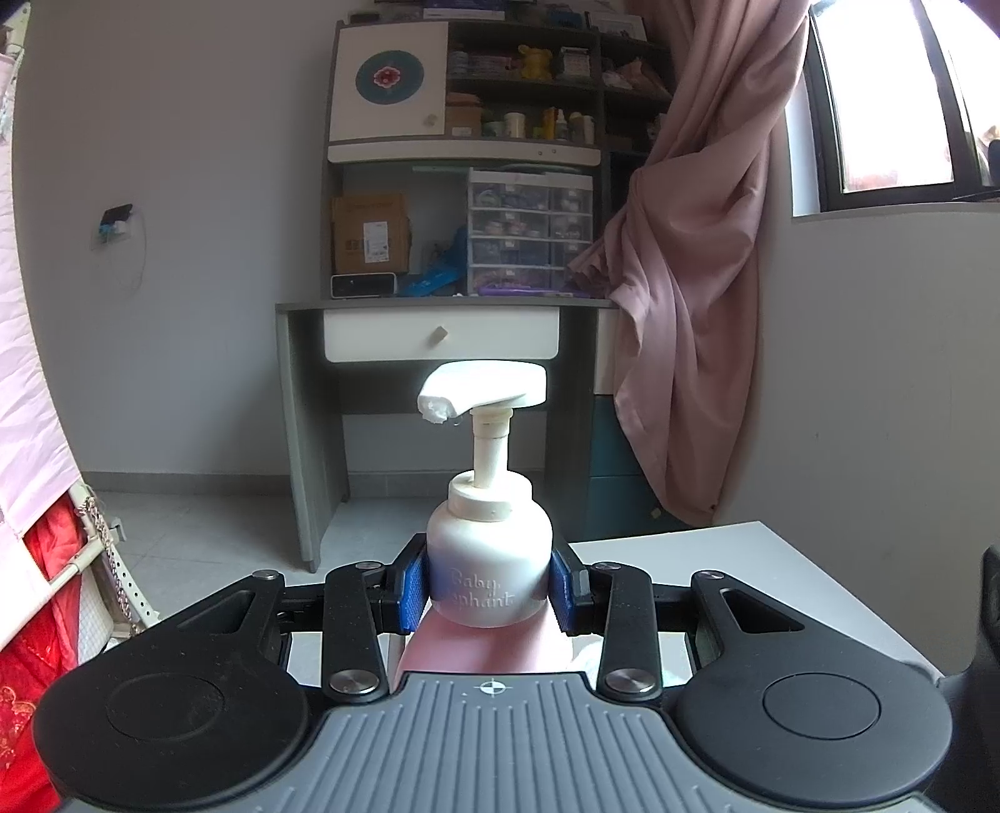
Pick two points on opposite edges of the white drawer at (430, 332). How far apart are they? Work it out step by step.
Actual size ≈ 55.4 cm
Edge pixels: (323, 334), (558, 331)
Size in the image = √((558 - 323)² + (334 - 331)²) = 235 px
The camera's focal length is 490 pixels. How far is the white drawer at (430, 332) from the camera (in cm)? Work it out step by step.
Depth = focal length × actual size / size in the image = 490 × 55.4 / 235 = 115.5 cm
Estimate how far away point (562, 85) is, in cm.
122.1
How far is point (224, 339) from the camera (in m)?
1.494
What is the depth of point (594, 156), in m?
1.294
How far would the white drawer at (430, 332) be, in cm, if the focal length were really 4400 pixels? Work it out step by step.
Depth = focal length × actual size / size in the image = 4400 × 55.4 / 235 = 1037.3 cm
